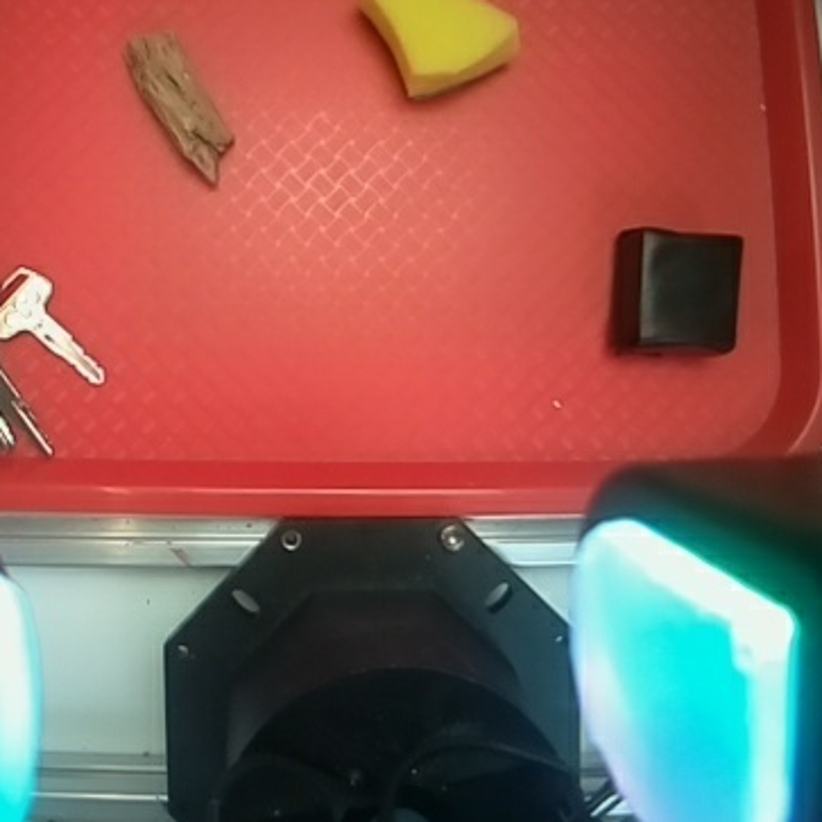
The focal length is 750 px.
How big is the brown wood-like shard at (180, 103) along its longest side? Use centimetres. 6.2
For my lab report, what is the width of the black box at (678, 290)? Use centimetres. 4.8
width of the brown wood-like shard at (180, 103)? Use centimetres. 2.3
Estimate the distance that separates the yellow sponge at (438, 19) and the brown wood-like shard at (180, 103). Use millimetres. 102
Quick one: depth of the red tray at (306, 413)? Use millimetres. 293
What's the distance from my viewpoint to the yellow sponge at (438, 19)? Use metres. 0.275
